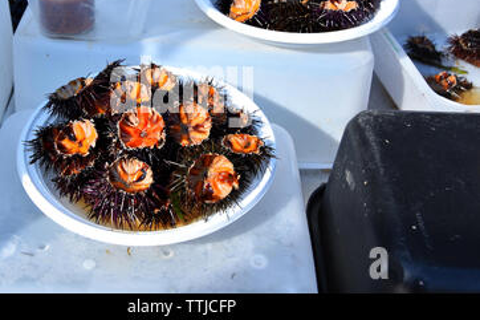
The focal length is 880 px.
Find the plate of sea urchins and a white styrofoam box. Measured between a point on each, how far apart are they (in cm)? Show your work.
Plate of sea urchins: pixel (147, 154), depth ~ 77.3 cm
White styrofoam box: pixel (105, 267), depth ~ 77.7 cm
Difference in the image plane ~ 10.6 cm
Depth difference = 77.7 - 77.3 = 0.4 cm
Total distance = sqrt(difference in the image plane**2 + depth difference**2) = sqrt(10.6**2 + 0.4**2) = 10.6 cm
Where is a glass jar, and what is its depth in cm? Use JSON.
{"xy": [66, 1], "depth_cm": 93.6}
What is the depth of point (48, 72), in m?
0.97
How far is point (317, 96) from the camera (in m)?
0.97
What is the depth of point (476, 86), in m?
1.11
